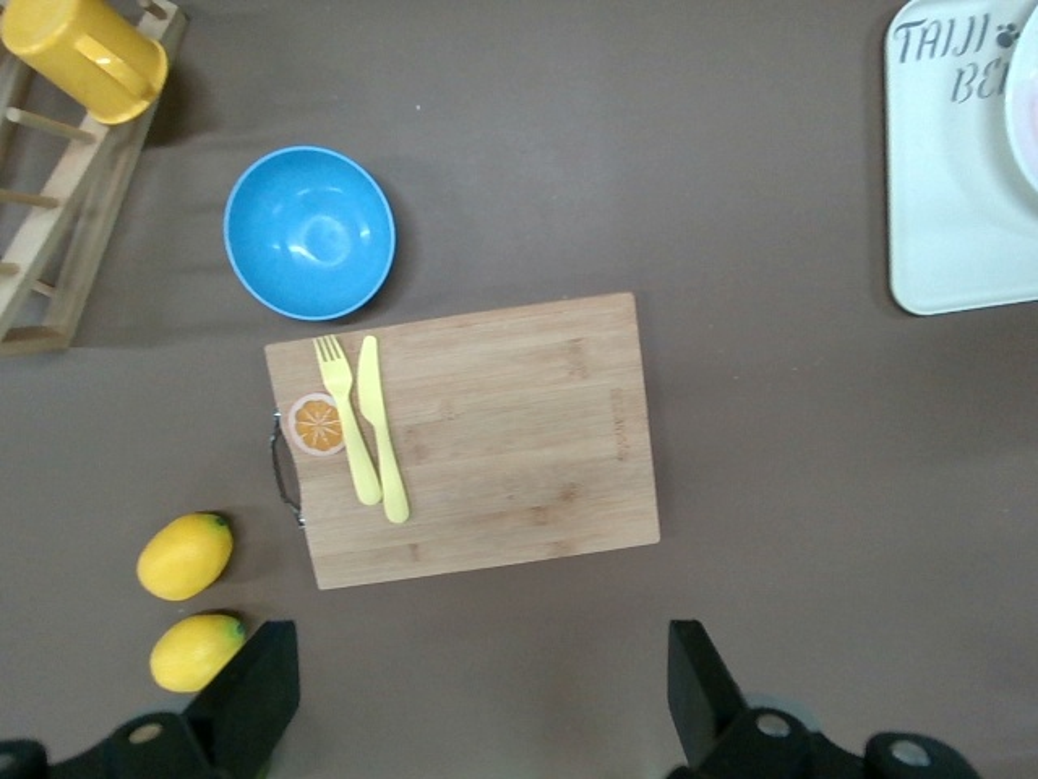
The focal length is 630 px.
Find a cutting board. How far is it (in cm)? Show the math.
Location: (516, 404)
Endpoints: (296, 464), (646, 418)
Apparent size = sqrt((646 - 296)**2 + (464 - 418)**2) = 353 px
Actual size ~ 32.2 cm
Distance = focal length * actual size / apparent size = 630 * 32.2 / 353 = 57.5 cm
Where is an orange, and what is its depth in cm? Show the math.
Location: (315, 429)
Endpoints: (309, 395), (319, 454)
Apparent size = sqrt((319 - 309)**2 + (454 - 395)**2) = 60 px
Actual size ~ 5.4 cm
Distance = focal length * actual size / apparent size = 630 * 5.4 / 60 = 56.7 cm
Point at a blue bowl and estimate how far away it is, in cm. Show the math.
Location: (308, 219)
Endpoints: (309, 146), (309, 318)
Apparent size = 318 - 146 = 172 px
Actual size ~ 13.5 cm
Distance = focal length * actual size / apparent size = 630 * 13.5 / 172 = 49.4 cm
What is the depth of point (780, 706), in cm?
64.3
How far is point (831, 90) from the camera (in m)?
0.536
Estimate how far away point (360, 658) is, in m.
0.623
